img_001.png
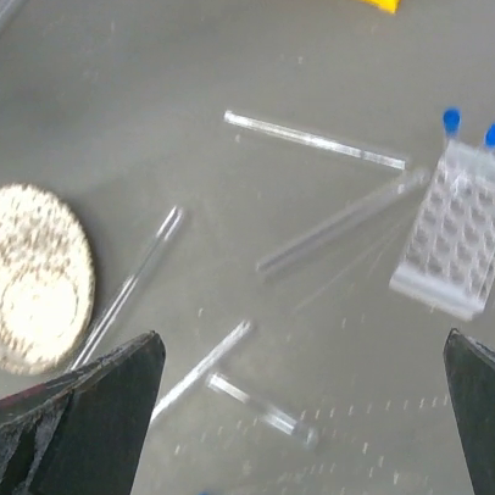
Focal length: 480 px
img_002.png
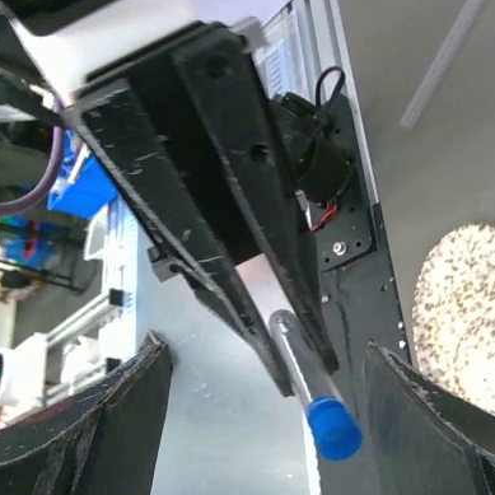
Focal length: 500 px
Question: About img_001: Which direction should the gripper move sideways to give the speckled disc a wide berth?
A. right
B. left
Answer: A

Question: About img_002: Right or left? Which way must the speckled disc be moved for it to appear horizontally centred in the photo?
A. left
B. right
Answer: A

